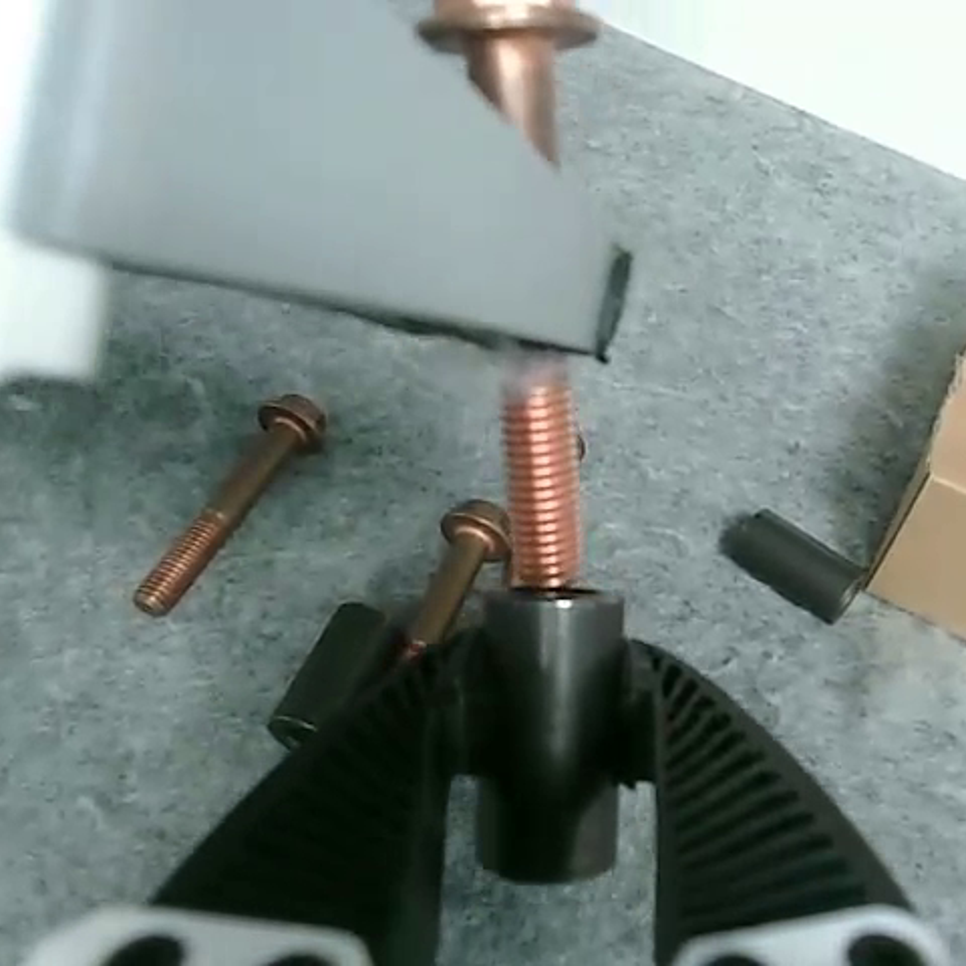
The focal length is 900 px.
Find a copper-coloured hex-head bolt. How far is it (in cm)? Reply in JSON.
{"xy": [290, 421], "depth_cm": 26.5}
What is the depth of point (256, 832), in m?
0.08
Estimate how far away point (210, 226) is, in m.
0.06
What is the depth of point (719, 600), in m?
0.25
